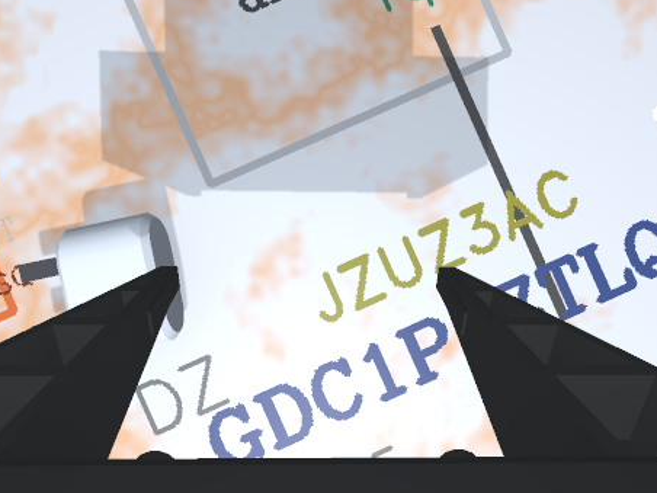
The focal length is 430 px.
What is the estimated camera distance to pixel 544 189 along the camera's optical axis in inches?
6.73

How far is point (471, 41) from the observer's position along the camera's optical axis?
0.168 m

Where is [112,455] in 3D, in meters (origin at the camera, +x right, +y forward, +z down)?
(-0.083, 0.167, 0.080)

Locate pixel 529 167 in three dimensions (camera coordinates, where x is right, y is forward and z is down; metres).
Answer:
(0.078, 0.170, -0.031)

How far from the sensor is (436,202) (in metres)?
0.169

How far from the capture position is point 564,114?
0.559ft

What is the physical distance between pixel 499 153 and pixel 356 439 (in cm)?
12.4

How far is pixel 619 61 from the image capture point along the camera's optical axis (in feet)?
0.560

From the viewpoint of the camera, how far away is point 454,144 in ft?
0.554

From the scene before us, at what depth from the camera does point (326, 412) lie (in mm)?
170

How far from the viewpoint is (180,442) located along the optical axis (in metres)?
0.168
